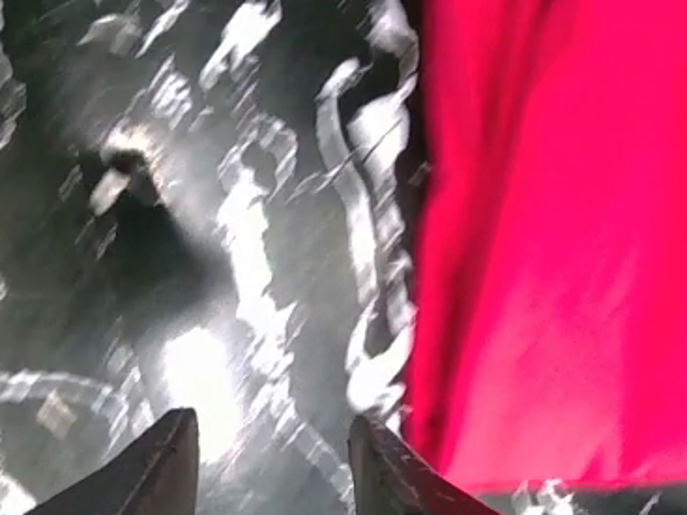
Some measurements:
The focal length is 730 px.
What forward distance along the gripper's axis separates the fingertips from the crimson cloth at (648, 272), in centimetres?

7.6 centimetres

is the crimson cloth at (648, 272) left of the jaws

No

